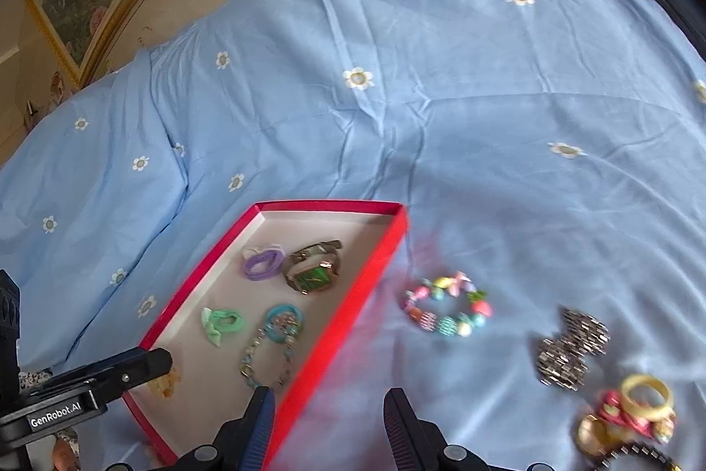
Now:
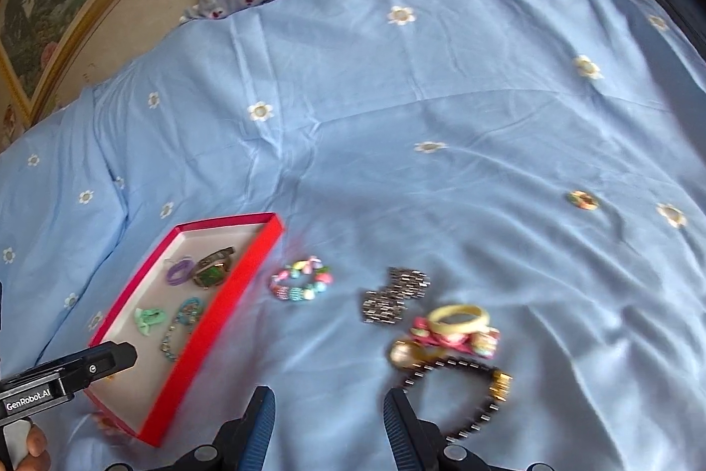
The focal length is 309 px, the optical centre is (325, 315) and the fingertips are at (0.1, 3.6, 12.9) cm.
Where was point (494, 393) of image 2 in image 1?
out of view
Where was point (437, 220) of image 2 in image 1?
[607, 252]
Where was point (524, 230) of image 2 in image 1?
[689, 284]
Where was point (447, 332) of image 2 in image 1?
[639, 414]
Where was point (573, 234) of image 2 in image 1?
out of view
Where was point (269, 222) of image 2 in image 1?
[395, 216]
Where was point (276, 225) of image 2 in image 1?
[403, 221]
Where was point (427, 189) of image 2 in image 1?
[585, 206]
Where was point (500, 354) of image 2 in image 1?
[672, 440]
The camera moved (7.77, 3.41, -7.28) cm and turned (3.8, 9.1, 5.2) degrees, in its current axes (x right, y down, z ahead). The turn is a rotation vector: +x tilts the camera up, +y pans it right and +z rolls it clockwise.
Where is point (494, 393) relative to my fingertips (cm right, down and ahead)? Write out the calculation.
In image 1: out of view, so can't triangulate
Depth ≈ 15.3 cm
Right of the camera ≈ 9.6 cm
Down from the camera ≈ 4.4 cm
From the fingertips = (right, down, depth) − fingertips = (9.6, 4.4, 15.3) − (0.1, 3.6, 12.9) = (9.5, 0.8, 2.4) cm
Between the fingers? no
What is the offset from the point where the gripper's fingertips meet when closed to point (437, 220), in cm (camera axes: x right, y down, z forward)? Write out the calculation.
In image 1: (607, 252)
Lens distortion: too large to triangulate
Depth ≈ 26.9 cm
Right of the camera ≈ 10.6 cm
Down from the camera ≈ -9.0 cm
From the fingertips = (right, down, depth) − fingertips = (10.6, -9.0, 26.9) − (0.1, 3.6, 12.9) = (10.5, -12.6, 14.0) cm
Between the fingers? no
